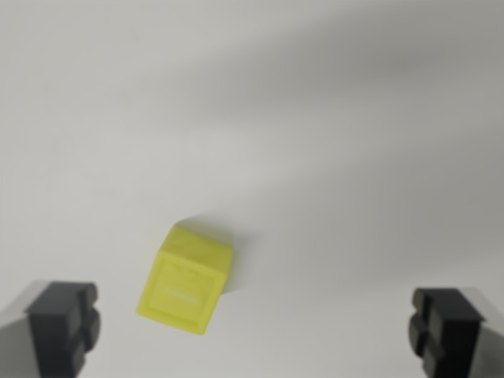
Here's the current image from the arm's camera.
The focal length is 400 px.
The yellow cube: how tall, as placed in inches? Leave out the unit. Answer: 2.4
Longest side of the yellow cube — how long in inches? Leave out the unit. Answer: 3.0
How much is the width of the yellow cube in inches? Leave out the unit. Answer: 2.1
